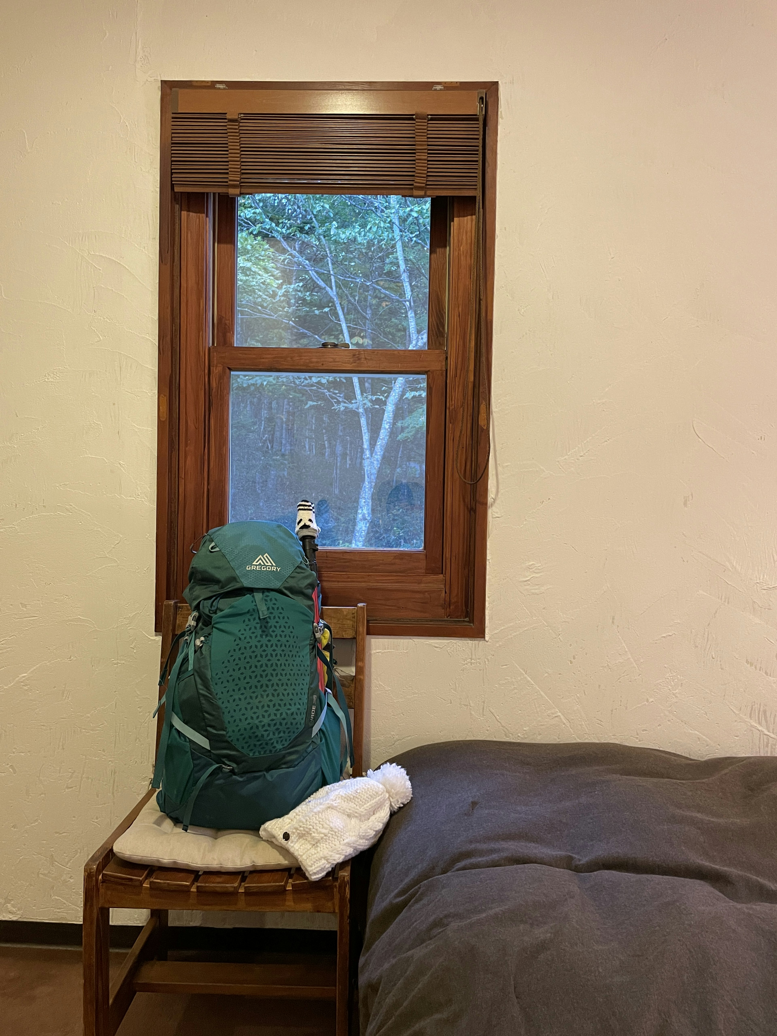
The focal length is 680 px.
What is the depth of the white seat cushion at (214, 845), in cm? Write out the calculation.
Edge pixels: (139, 813), (295, 867)
Real span ~ 30.4 cm
Span in the image = sqrt((295 - 139)**2 + (867 - 813)**2) = 165 px
Depth = focal length * real span / span in the image = 680 * 30.4 / 165 = 125.3 cm
